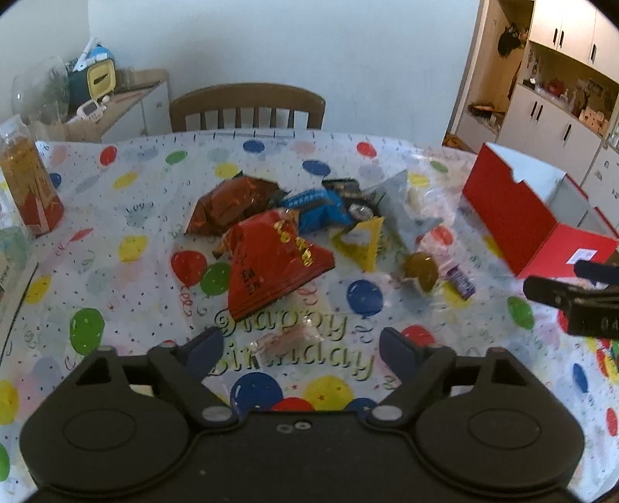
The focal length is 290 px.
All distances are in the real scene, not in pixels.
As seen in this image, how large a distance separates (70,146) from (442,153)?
0.79m

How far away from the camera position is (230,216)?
0.882 feet

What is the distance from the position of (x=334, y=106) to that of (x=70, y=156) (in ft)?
3.34

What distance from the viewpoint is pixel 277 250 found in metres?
0.24

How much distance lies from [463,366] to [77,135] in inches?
29.63

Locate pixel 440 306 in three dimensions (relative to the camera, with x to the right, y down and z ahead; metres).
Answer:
(0.147, 0.046, 0.285)

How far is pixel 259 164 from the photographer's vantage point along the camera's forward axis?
441 mm

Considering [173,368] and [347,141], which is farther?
[347,141]

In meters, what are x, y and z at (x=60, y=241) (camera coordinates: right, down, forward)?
(-0.330, -0.030, 0.285)

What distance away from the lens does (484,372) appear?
0.07 metres

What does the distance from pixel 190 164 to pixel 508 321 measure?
513mm

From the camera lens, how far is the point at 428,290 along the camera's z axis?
27.7 centimetres

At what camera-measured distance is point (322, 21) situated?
802 millimetres

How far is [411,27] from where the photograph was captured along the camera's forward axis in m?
0.82

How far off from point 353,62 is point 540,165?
86.2cm

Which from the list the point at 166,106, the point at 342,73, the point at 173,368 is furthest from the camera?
the point at 342,73

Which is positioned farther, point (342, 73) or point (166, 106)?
point (342, 73)

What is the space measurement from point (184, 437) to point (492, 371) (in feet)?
0.29

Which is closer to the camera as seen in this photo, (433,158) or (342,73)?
(433,158)

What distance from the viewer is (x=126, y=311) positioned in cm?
24.2

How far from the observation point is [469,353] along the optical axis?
24.7 cm

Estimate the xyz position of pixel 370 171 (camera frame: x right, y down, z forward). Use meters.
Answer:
(0.110, -0.153, 0.458)

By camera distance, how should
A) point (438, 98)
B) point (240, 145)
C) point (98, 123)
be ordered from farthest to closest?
point (438, 98) → point (98, 123) → point (240, 145)
